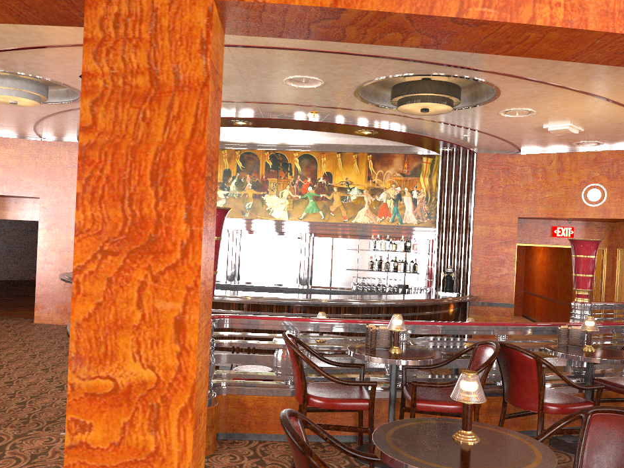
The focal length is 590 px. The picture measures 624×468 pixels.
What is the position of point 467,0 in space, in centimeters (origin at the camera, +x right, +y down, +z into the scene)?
(42, -64, 162)

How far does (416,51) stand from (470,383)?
3.94m

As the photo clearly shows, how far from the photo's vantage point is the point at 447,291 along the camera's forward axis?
407 inches

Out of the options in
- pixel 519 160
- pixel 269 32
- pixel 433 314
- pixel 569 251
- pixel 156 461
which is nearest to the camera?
pixel 156 461

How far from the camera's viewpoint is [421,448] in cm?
203

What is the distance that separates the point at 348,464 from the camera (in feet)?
12.3

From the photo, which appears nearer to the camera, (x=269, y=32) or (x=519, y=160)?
(x=269, y=32)

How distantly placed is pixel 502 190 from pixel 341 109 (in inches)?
158

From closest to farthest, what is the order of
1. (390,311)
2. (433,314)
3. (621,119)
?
(621,119), (390,311), (433,314)

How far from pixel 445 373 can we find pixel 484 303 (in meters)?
2.23

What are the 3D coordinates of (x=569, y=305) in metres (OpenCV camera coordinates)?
(5.60, 1.56, 12.74)

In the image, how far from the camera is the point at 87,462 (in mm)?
1547

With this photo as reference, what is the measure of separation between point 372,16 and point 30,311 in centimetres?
1370

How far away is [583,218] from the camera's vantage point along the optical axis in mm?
9821

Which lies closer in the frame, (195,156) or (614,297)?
(195,156)

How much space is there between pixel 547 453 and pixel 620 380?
10.2ft

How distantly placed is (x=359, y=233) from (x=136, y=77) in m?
9.47

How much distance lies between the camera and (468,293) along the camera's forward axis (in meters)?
10.4

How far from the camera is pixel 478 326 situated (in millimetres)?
4442

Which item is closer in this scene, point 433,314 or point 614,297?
point 433,314

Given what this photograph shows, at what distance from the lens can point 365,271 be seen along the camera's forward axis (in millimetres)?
11127

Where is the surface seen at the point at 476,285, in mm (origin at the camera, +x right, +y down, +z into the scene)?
(2913, 910, 10389)

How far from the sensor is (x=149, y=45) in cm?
157
